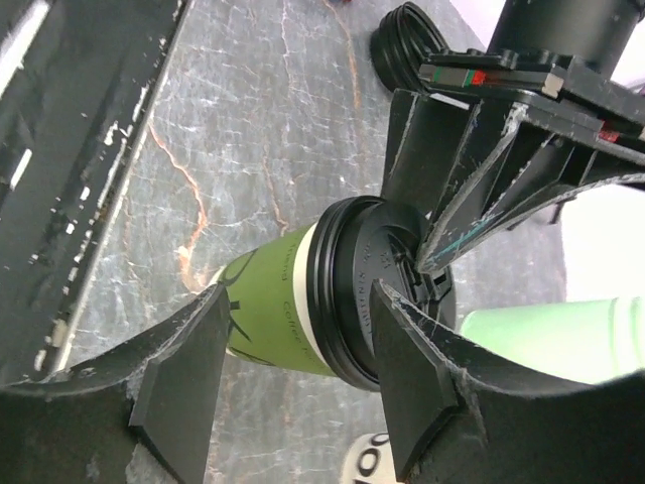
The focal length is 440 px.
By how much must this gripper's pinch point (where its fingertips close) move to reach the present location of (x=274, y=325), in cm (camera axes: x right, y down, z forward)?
(-1.3, 2.0, 4.4)

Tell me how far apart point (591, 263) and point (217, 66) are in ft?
2.321

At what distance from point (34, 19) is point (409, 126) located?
198 millimetres

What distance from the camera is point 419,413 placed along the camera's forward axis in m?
0.090

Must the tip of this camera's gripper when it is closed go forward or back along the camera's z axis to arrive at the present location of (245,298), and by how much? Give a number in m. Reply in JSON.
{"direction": "forward", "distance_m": 0.063}

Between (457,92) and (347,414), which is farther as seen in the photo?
(347,414)

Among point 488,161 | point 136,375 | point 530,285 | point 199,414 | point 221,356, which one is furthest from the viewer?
point 530,285

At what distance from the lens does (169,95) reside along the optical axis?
265mm

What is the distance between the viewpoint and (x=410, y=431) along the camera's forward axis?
9.7 cm

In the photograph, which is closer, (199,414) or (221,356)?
(199,414)

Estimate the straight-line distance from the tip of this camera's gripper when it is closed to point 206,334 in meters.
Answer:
0.042

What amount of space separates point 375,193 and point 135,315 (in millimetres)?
240

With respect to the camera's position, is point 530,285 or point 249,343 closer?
point 249,343

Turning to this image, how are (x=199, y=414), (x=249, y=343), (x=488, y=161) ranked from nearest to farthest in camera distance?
(x=199, y=414) < (x=488, y=161) < (x=249, y=343)

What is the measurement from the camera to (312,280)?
0.562 feet

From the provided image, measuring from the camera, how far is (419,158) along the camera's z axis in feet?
0.749

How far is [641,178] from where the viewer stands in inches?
8.53

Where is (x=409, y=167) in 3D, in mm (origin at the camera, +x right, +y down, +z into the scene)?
(45, -38, 229)

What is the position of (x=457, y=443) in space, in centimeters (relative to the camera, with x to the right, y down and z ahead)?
(2.1, 3.2, 6.9)

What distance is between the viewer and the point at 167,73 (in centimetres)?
26.6

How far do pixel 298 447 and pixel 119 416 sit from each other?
0.815 ft

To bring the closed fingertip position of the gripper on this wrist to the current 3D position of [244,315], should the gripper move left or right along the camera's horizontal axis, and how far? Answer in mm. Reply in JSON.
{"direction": "left", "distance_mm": 30}

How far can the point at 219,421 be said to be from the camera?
9.73 inches

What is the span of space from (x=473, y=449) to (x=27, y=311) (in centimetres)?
20.2

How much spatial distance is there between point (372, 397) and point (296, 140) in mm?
209

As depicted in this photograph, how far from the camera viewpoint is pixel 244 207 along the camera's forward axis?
28.9cm

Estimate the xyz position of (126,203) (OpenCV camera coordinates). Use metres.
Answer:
(-0.107, -0.021, 0.233)
